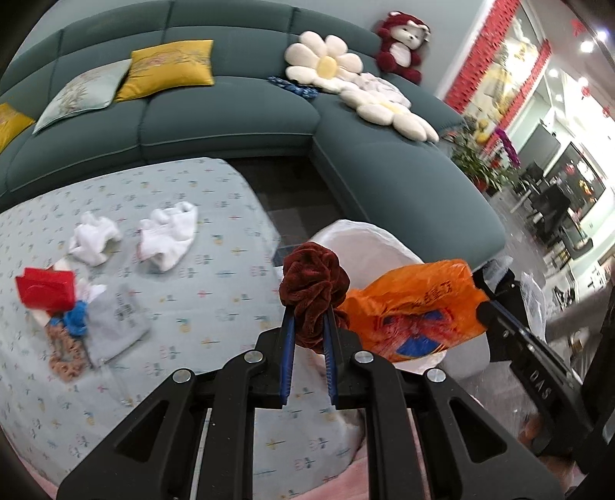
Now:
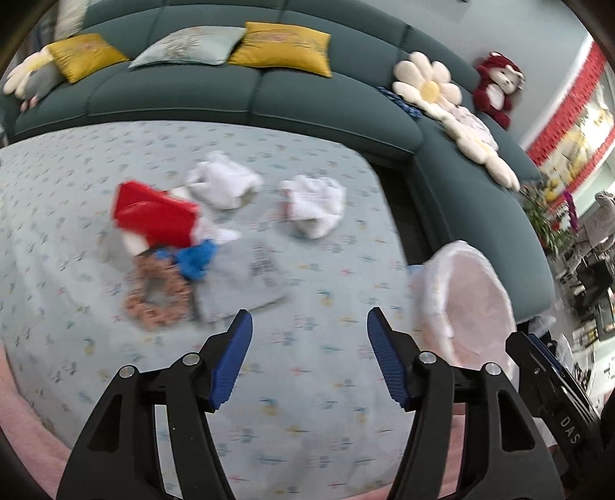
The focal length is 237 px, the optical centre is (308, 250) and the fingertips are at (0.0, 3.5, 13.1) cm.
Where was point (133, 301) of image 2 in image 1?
[53, 362]
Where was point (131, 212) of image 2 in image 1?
[28, 296]
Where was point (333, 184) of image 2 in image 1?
[186, 208]
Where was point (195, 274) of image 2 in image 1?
[78, 332]
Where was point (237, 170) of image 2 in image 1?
[100, 226]
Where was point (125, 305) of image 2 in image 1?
[50, 366]
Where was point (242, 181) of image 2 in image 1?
[101, 237]
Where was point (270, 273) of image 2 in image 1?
[132, 315]
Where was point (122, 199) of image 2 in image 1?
[20, 287]
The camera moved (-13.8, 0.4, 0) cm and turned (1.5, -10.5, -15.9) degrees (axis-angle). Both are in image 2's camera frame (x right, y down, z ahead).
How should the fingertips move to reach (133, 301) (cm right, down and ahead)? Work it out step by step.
Match in image 1: (53, 362)
Lens distortion: too large to triangulate
Depth: about 18.1 cm
Right of the camera: about -17.1 cm
Down from the camera: about 5.0 cm
From the fingertips = (right, down, depth) - fingertips = (-17.1, 5.0, 18.1) - (0.0, 3.5, 13.1) = (-17.1, 1.5, 5.0) cm
Would the fingertips close on that exact spot? no
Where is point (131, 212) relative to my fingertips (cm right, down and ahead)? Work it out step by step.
Match in image 1: (28, 296)
Lens distortion: too large to triangulate
Depth: about 17.2 cm
Right of the camera: about -16.3 cm
Down from the camera: about -3.4 cm
From the fingertips = (right, down, depth) - fingertips = (-16.3, -3.4, 17.2) - (0.0, 3.5, 13.1) = (-16.3, -6.9, 4.1) cm
Would the fingertips close on that exact spot? no
